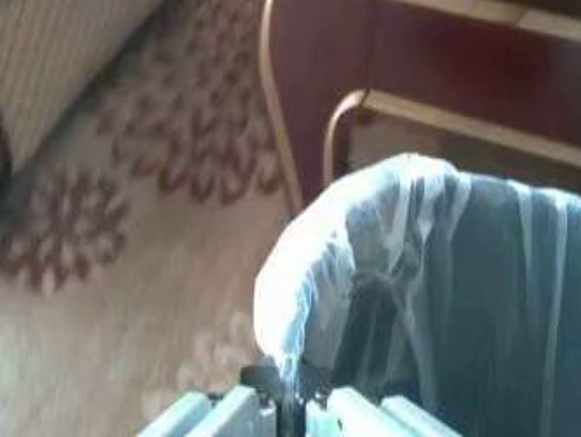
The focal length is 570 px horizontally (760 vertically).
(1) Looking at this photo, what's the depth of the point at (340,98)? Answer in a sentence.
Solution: The distance from the camera to the point at (340,98) is 63.1 centimeters.
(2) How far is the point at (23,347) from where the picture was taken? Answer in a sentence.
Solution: The depth of the point at (23,347) is 77.3 centimeters.
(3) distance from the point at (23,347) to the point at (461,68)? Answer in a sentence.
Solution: The 3D distance between the point at (23,347) and the point at (461,68) comes to 63.1 centimeters.
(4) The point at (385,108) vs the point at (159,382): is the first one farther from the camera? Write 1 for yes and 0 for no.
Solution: 0
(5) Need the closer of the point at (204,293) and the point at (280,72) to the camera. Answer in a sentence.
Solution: Of the point at (204,293) and the point at (280,72), nearest the camera position is the point at (280,72).
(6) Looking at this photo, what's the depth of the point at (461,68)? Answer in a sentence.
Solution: The z-distance from the camera to the point at (461,68) is 56.3 centimeters.
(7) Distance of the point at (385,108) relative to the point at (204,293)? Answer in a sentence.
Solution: The distance from the point at (204,293) to the point at (385,108) is 36.9 centimeters.
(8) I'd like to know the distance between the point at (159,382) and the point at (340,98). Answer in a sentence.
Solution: Between the point at (159,382) and the point at (340,98), the distance is 37.8 centimeters.
